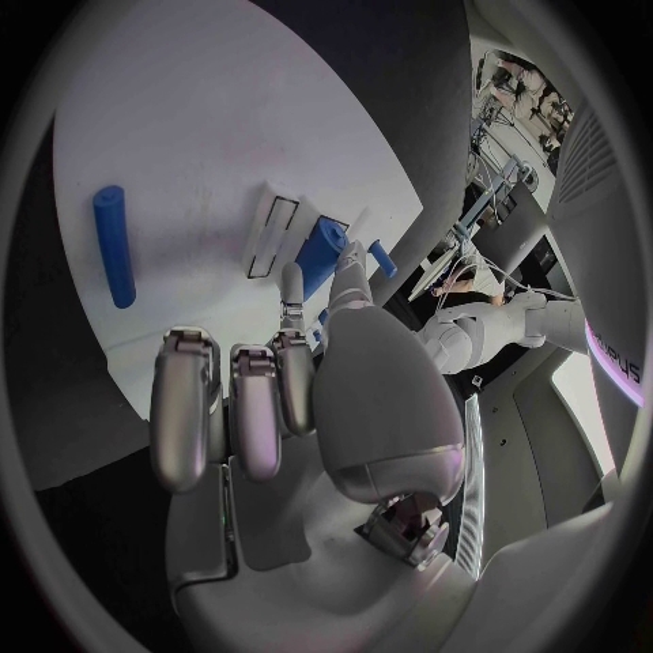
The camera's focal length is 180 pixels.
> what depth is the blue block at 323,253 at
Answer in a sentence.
Seen from the camera, the blue block at 323,253 lies at a depth of 12.9 cm.
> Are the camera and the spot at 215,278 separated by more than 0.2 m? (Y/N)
N
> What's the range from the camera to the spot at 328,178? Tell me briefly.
The spot at 328,178 is at a depth of 12.3 cm.
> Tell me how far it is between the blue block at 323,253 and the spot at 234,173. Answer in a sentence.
In the real scene, the blue block at 323,253 and the spot at 234,173 are separated by 7.3 cm, point to point.
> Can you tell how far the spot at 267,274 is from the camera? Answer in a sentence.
Along the camera's viewing axis, the spot at 267,274 is 14.1 cm out.
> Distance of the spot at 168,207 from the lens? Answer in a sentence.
Relative to the camera, the spot at 168,207 sits at a depth of 6.6 cm.
